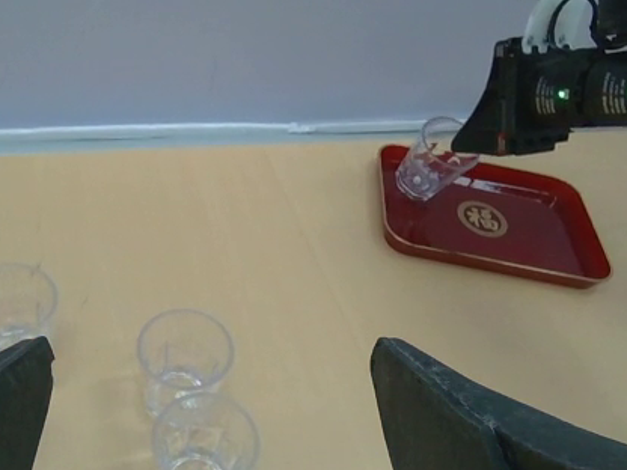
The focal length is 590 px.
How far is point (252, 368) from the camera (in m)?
0.466
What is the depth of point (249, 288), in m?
0.519
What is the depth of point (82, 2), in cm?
53.6
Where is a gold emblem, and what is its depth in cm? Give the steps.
Location: (477, 216)
Edges: (458, 206), (505, 230)
Span in pixels = √((505 − 458)² + (230 − 206)²) = 53 px
True span ≈ 5.5 cm
Depth = focal length × true span ÷ span in pixels = 590 × 5.5 ÷ 53 = 61.2 cm
